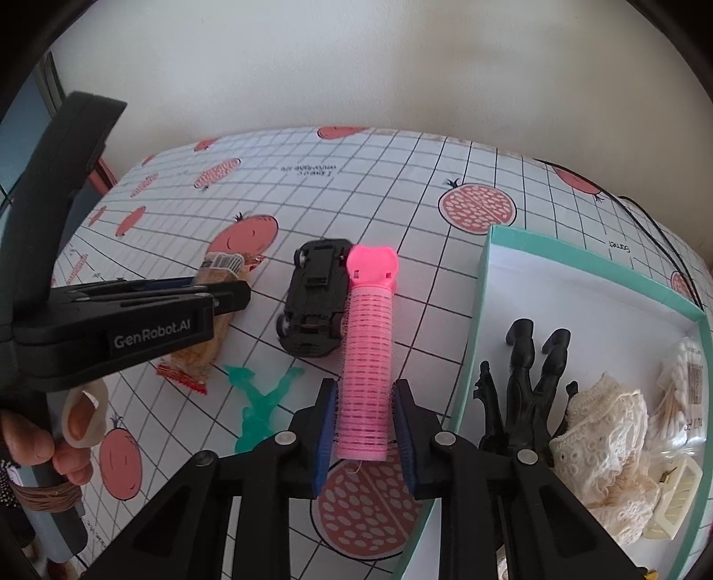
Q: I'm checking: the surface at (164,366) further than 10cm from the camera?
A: Yes.
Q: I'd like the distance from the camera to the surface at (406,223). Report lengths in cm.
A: 19
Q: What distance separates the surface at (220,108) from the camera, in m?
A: 0.38
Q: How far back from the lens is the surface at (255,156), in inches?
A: 11
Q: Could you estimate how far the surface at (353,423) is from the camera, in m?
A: 0.11
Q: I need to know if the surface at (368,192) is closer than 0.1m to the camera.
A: No.
